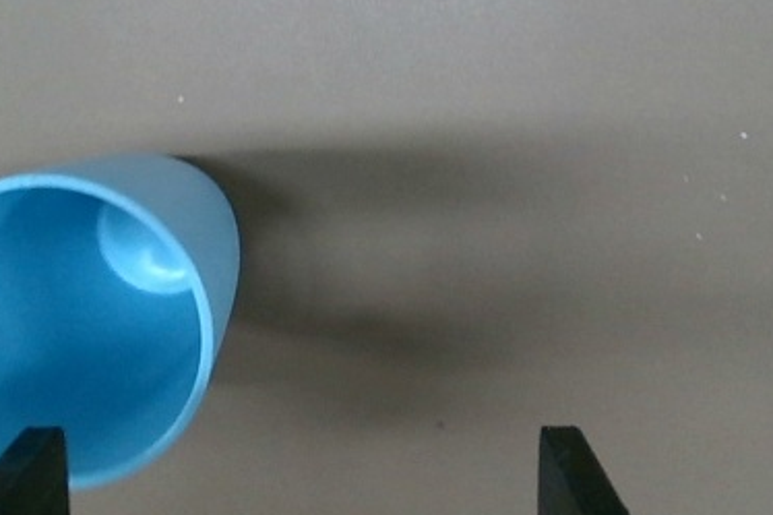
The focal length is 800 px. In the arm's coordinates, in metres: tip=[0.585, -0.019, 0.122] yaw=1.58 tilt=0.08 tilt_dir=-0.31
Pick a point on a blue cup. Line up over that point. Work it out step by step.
Blue cup: pixel (63, 298)
Going straight down, the gripper lands at: (336, 256)
Offset right in the image ~ -0.092 m
Offset up in the image ~ -0.006 m
Image right, in the arm's axes = (cos(yaw), sin(yaw)) = (cos(1.58), sin(1.58)) = (-0.009, 1.000)
Image up, in the arm's axes = (-sin(yaw), cos(yaw)) = (-1.000, -0.009)
Move = offset right * image right + offset up * image up = -0.092 * (-0.009, 1.000) + (-0.006) * (-1.000, -0.009) = (0.007, -0.092) m
Goal = tip + move = (0.585, -0.019) + (0.007, -0.092) = (0.592, -0.111) m
Distance to move = sqrt(0.007**2 + (-0.092)**2) = 0.092 m
Lined up already (within 0.02 m)? 0.092 >= 0.02, so no
